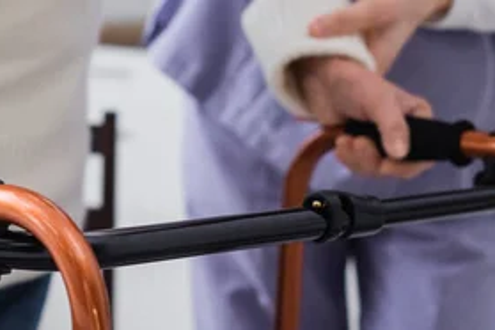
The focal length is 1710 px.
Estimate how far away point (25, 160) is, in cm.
144.2
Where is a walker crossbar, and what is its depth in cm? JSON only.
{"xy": [238, 231], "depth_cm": 115.2}
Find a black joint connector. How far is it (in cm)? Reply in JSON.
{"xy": [346, 213], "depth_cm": 126.0}
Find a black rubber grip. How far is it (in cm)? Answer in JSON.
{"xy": [423, 139], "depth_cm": 146.0}
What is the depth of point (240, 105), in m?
1.76
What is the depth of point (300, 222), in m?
1.21
